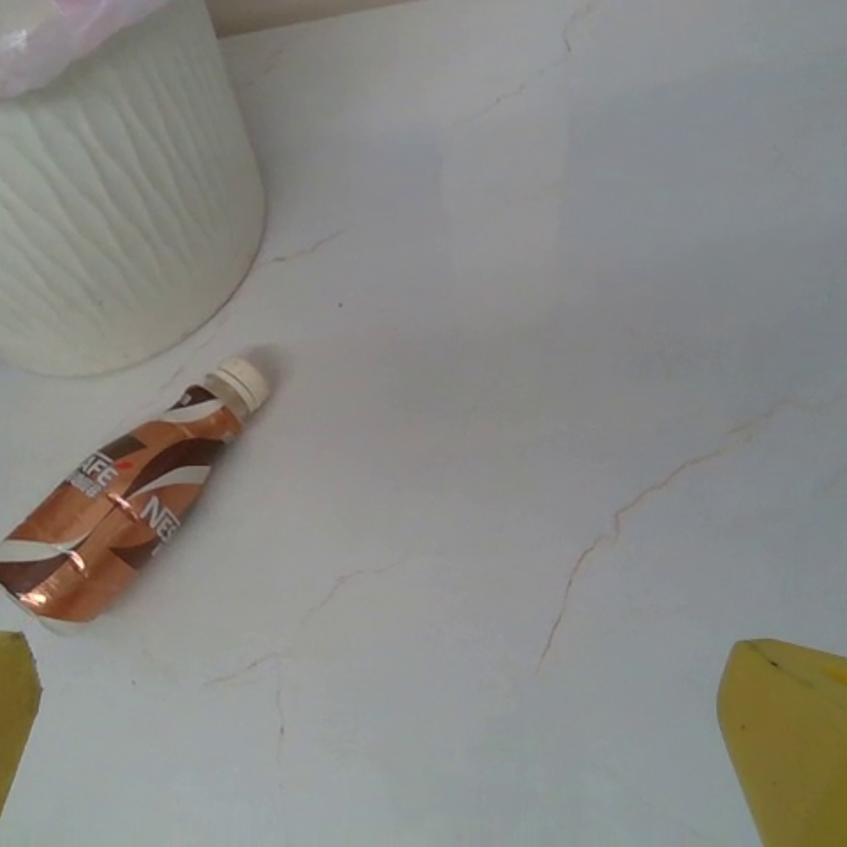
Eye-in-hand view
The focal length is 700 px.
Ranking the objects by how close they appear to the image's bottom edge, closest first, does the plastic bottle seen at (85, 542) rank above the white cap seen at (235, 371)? Yes.
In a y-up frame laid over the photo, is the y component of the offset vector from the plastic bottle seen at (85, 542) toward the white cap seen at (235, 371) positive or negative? Positive.
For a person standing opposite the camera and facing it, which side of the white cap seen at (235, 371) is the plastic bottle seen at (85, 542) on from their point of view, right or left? Right.
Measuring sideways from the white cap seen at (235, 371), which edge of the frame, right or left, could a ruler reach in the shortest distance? Left.
